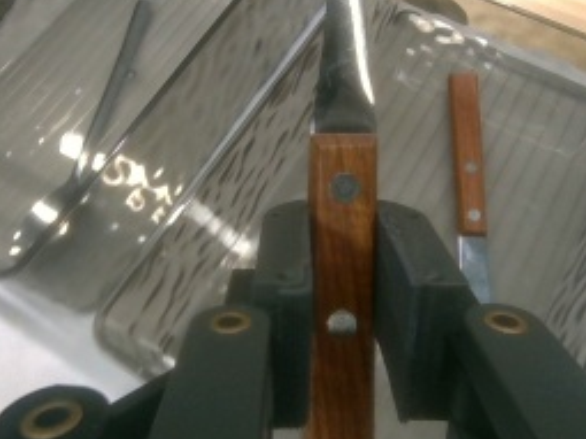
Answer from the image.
Question: Compared with pixel (249, 155), is pixel (444, 297) farther from the camera?
Answer: No

Question: Compared with pixel (375, 253), is pixel (26, 189) farther from the camera?
Answer: Yes

Question: How far off is pixel (554, 162) from whoever took this picture?
Answer: Around 269 millimetres.

Question: What distance is there between pixel (444, 297) and pixel (249, 155)?
Answer: Just about 154 millimetres.

Question: What's the length of the vector from pixel (70, 355) to pixel (375, 253)?
Answer: They're about 210 millimetres apart.

Question: i need the depth for pixel (70, 355)
Answer: About 245 millimetres from the camera.

